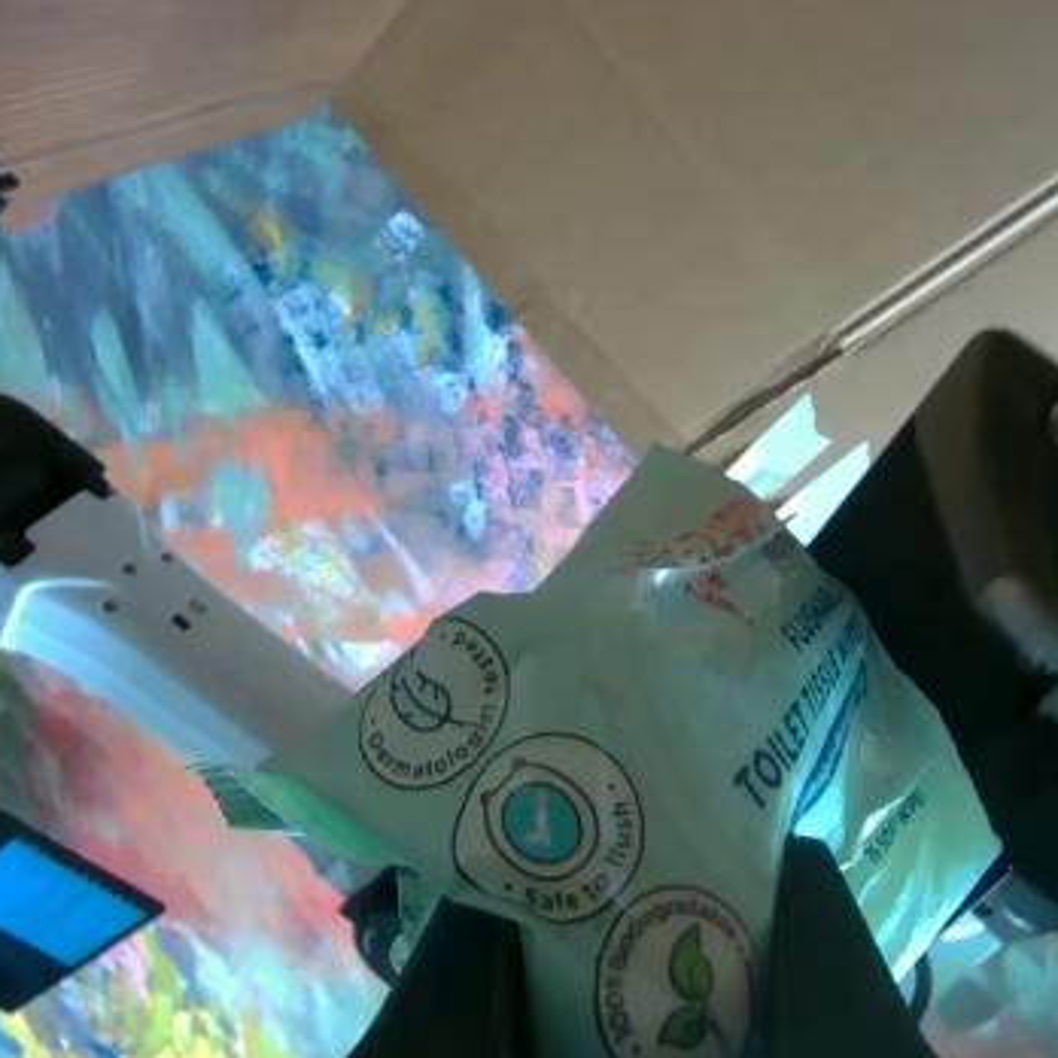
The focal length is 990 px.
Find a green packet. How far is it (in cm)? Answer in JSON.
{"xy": [639, 719], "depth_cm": 8.2}
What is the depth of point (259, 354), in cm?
106.8
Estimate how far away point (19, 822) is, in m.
1.398
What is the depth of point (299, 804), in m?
0.082
